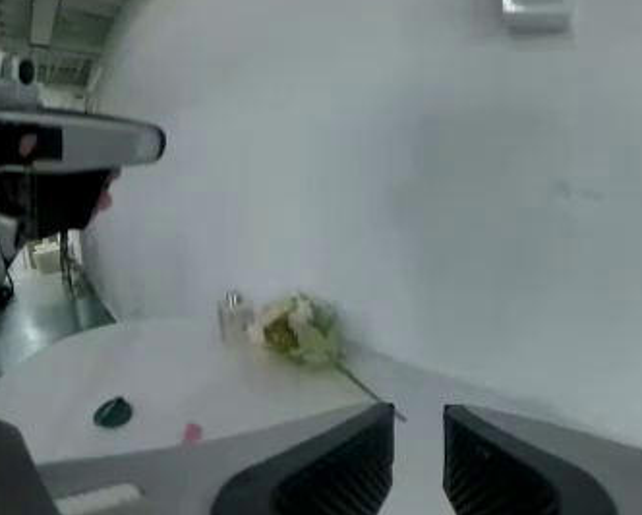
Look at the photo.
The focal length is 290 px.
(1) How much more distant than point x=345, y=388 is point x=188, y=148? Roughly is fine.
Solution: 48 cm
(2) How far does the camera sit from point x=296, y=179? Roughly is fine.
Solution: 57 cm
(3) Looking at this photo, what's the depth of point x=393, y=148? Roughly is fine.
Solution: 42 cm
